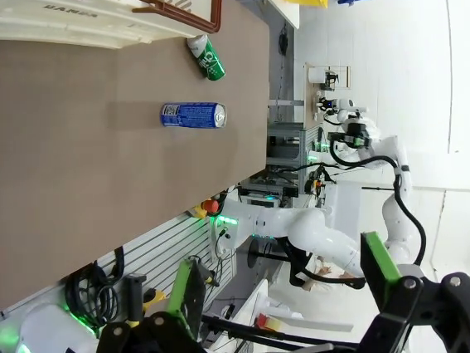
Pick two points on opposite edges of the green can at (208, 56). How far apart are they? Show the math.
True size ≈ 5.2 cm
Opposite edges: (197, 62), (216, 52)
Size in pixels = √((216 - 197)² + (62 - 52)²) = 21 px
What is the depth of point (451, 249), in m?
3.801
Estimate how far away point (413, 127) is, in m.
3.859
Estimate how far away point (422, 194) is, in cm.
391.8
